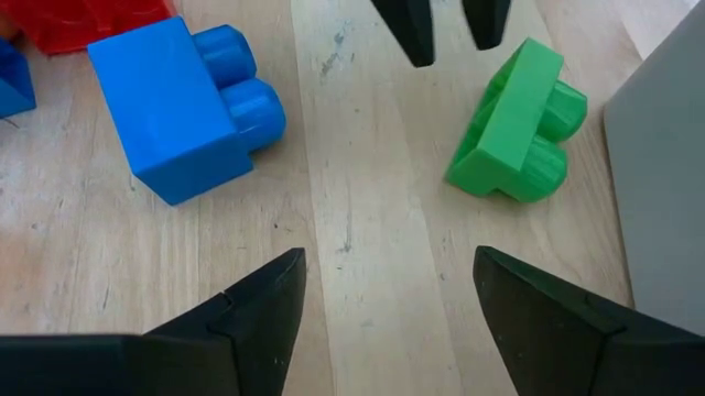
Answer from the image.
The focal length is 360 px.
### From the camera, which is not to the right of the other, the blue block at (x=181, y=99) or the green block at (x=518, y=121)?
the blue block

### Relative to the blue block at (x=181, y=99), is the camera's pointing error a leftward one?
no

